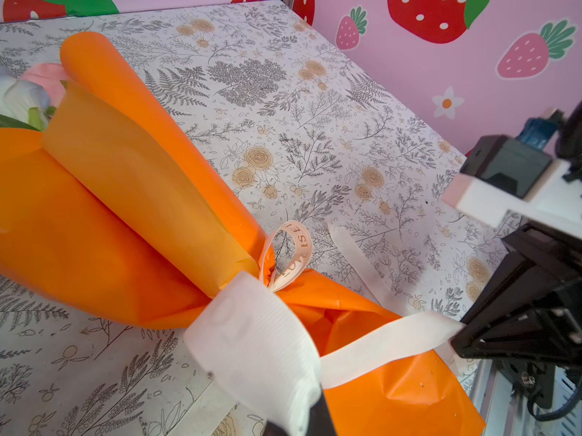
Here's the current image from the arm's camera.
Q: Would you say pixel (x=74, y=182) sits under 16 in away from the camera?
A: yep
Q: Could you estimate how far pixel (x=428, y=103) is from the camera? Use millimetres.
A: 559 mm, roughly.
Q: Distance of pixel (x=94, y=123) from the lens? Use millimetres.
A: Roughly 124 mm.
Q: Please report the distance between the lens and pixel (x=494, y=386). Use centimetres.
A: Depth: 26.8 cm.
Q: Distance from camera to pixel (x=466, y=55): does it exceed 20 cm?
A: yep
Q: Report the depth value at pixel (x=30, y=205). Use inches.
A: Roughly 6.7 in from the viewpoint.
